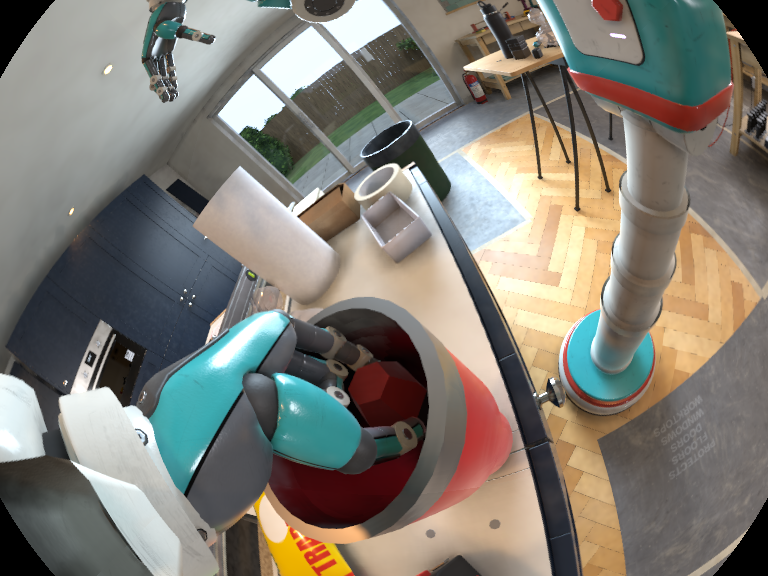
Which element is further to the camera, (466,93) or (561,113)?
(466,93)

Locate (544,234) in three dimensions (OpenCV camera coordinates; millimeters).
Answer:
(859, -286, 1212)

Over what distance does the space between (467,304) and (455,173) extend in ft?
6.658

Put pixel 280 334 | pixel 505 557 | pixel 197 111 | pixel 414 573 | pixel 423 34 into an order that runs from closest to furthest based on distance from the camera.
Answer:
pixel 280 334 < pixel 505 557 < pixel 414 573 < pixel 423 34 < pixel 197 111

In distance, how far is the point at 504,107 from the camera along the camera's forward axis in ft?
7.133

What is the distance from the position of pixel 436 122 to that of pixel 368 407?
11.829ft

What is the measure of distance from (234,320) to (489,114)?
9.778ft

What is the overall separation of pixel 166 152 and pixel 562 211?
428.0 centimetres

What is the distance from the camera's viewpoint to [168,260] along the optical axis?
1.819m

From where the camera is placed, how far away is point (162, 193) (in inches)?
76.25

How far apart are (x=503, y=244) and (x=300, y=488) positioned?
148.3cm

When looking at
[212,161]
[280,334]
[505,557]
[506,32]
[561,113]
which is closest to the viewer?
[280,334]

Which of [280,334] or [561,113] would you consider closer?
[280,334]

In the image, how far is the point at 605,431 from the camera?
60.9 cm

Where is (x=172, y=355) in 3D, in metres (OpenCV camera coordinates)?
(-1.628, 0.520, 1.526)

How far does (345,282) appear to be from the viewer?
0.448m

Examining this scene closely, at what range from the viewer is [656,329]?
63.7cm

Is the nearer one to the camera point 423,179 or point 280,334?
point 280,334

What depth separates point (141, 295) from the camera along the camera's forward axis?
4.813 feet

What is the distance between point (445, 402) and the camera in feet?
0.200

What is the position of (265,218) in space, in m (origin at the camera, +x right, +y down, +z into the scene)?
(-0.184, -0.108, 0.371)

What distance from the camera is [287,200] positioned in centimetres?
352.9

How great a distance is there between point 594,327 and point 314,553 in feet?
3.221
